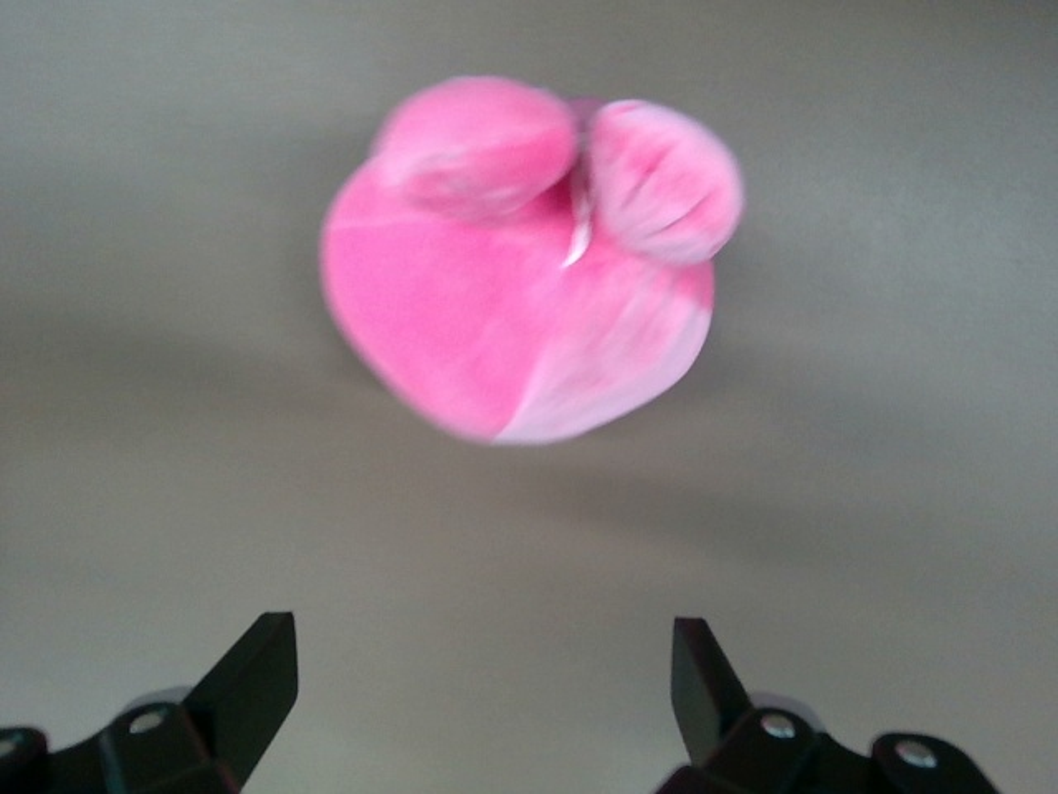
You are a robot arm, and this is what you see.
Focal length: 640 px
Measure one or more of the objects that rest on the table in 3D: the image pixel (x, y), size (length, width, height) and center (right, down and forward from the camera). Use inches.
- pink plush toy: [516, 262], [6.1, 5.4, 7.6], [-0.3, -1.9, 11.1] in

